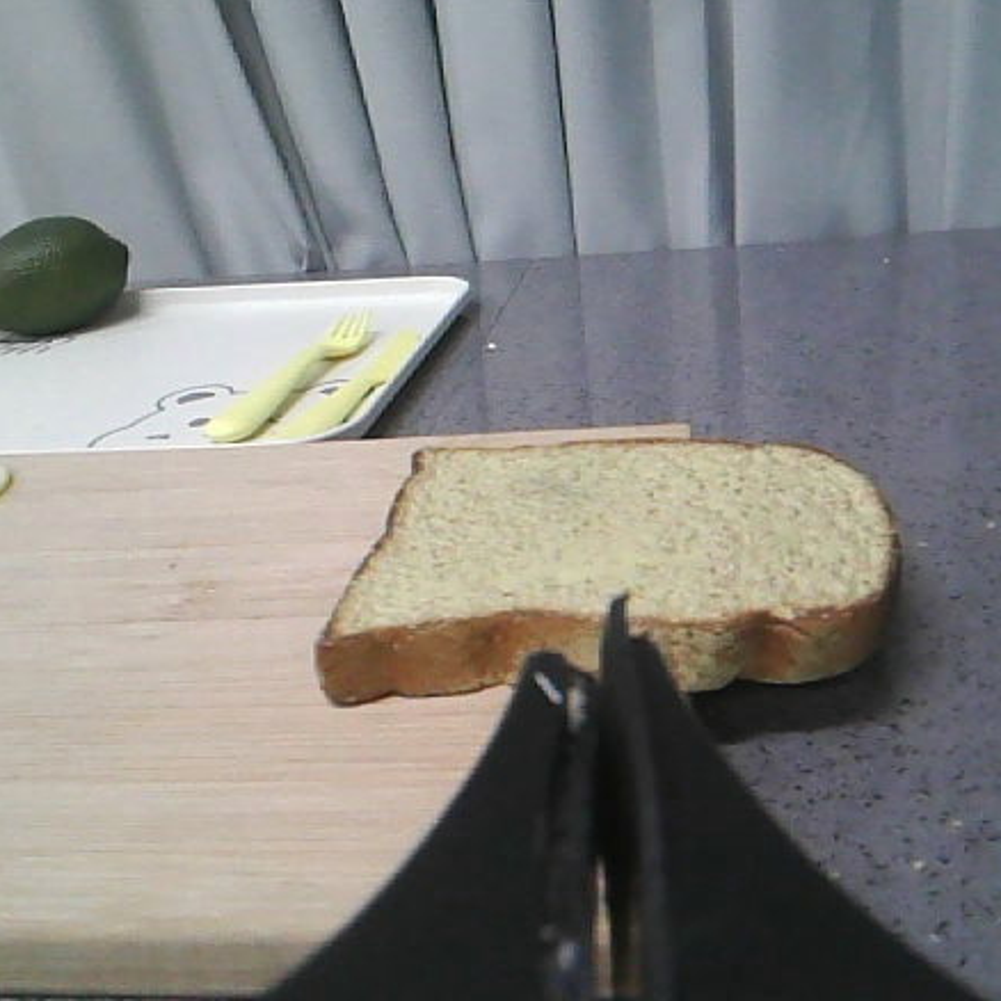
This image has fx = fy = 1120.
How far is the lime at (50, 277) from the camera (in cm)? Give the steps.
True size ≈ 6.7 cm
Edges: (50, 218), (50, 332)
Size in pixels = 332 - 218 = 114 px
Depth = focal length · true size / size in pixels = 1120 · 6.7 / 114 = 65.8 cm
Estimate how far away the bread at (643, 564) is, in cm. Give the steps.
True size ≈ 14.0 cm
Edges: (354, 576), (897, 555)
Size in pixels = √((897 - 354)² + (576 - 555)²) = 543 px
Depth = focal length · true size / size in pixels = 1120 · 14.0 / 543 = 28.9 cm
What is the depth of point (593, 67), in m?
0.718
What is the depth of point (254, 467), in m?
0.417
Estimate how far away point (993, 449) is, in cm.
41.7
